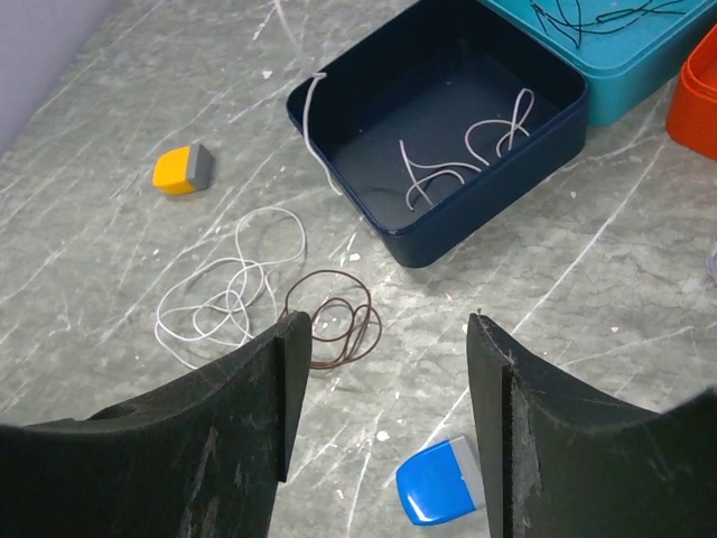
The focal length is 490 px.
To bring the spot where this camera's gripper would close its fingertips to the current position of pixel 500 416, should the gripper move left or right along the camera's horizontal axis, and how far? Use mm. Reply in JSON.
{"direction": "right", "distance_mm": 19}

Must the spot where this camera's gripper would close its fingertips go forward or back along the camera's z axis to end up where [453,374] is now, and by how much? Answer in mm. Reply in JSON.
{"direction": "forward", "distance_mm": 184}

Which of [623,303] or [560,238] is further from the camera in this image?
[560,238]

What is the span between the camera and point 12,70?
64.8 cm

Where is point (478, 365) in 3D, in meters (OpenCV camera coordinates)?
(0.030, 0.024, 0.118)

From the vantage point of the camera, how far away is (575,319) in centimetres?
31.8

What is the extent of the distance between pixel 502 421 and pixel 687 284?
0.934 ft

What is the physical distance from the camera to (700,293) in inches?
11.63

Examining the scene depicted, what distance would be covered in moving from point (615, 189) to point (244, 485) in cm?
34.5

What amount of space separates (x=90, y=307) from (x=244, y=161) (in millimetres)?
199

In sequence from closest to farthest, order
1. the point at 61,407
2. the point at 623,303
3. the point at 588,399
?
1. the point at 588,399
2. the point at 623,303
3. the point at 61,407

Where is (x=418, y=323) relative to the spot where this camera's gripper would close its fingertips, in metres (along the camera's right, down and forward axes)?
(0.036, 0.022, 0.209)

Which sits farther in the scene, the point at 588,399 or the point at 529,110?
the point at 529,110

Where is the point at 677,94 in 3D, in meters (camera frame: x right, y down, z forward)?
(0.222, -0.122, 0.316)

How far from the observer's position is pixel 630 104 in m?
0.359

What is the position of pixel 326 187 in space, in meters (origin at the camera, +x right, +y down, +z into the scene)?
(-0.027, -0.073, 0.441)

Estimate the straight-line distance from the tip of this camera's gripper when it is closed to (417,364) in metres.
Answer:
0.205

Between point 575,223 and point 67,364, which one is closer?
point 575,223

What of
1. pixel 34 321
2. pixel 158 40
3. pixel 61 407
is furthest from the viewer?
pixel 158 40

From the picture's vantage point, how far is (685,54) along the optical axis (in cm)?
34.7

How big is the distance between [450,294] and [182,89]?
0.412m

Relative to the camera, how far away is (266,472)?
105 millimetres

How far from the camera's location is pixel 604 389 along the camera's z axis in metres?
0.295

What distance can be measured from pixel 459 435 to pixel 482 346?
20.6 cm

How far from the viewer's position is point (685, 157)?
0.336 meters

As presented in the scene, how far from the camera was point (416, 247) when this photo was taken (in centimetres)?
34.5

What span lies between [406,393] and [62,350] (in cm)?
33.1
